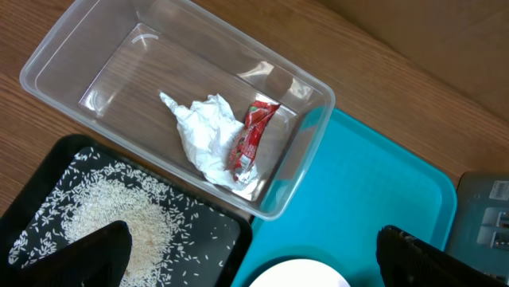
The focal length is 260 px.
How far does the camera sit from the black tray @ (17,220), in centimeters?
31.5
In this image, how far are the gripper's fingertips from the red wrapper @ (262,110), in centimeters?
30.9
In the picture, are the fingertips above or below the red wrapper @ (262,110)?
below
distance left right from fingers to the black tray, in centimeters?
left by 29.4
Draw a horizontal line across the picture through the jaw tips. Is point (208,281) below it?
yes
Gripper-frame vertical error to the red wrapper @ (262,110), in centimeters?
down by 5.4
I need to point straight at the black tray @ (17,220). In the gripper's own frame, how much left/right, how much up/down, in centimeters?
left by 29.4, down by 15.1
